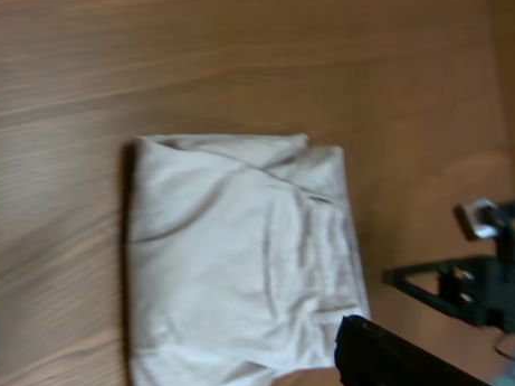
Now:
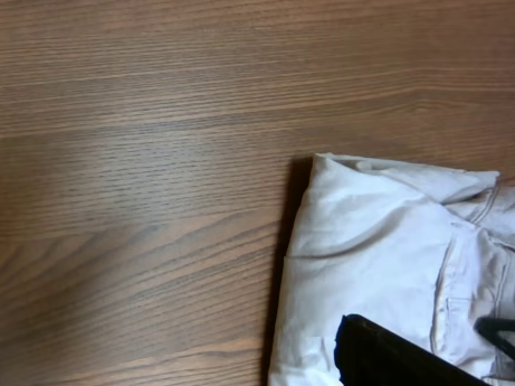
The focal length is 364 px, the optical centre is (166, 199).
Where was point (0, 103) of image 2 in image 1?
out of view
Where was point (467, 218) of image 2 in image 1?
[285, 179]
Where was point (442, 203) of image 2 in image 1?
[263, 168]
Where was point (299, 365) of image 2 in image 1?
[152, 345]
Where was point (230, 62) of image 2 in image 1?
[41, 51]
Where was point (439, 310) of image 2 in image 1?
[270, 264]
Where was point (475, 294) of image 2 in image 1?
[299, 244]
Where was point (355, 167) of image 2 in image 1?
[177, 145]
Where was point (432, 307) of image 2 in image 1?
[262, 263]
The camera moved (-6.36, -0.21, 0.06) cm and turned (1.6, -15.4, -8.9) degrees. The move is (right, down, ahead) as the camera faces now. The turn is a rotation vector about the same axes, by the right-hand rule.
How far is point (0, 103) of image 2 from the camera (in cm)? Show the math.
Match in image 1: out of view, so can't triangulate
Depth ≈ 30.7 cm
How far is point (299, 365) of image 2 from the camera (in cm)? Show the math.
Match in image 1: (152, 345)
Lens distortion: small
With the camera's turn undone = (152, 345) rotated by (-1.6, 15.4, 8.9) degrees = (227, 363)
Parallax in x = 227 - 299 = -72 px
Pixels from centre = 227 - 166 = 61 px
Depth = (focal length × move right - pixels from centre × move ahead) / parallax = (364 × (-6.36) - 61 × 0.06) / (-72) = (-2315.04 - 3.66) / (-72) = -2318.7 / (-72) = 32.2 cm
